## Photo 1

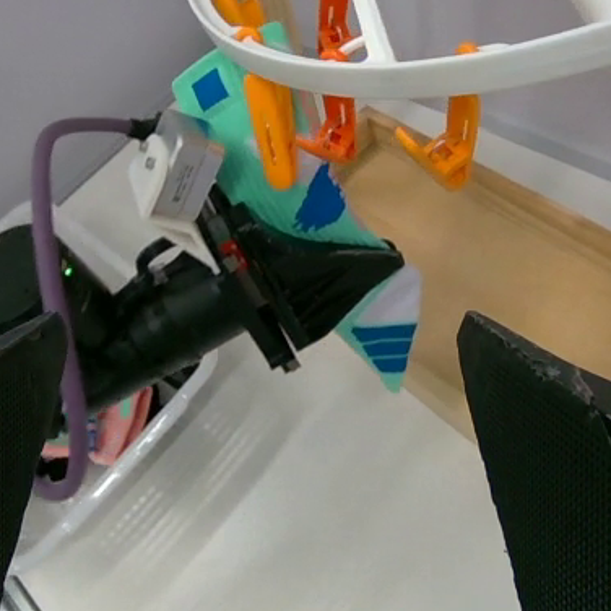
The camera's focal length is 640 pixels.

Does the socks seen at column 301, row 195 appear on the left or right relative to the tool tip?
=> Right
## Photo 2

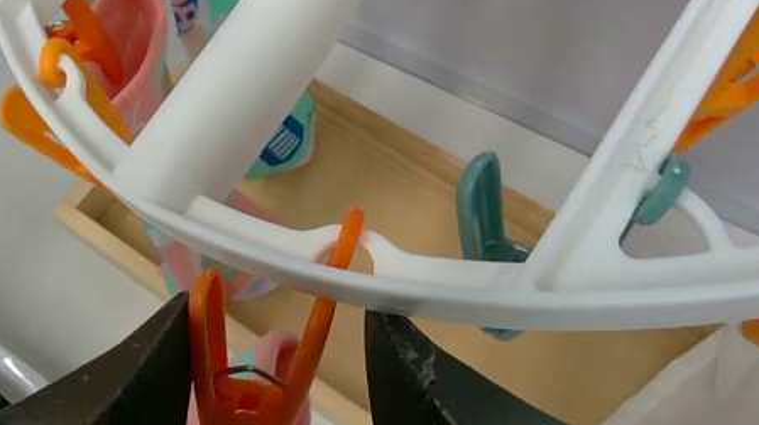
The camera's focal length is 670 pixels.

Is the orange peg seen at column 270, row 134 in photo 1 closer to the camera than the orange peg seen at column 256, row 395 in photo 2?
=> No
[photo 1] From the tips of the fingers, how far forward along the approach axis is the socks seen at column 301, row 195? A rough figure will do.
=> 16 centimetres
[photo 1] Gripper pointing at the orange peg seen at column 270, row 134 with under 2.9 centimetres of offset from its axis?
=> No
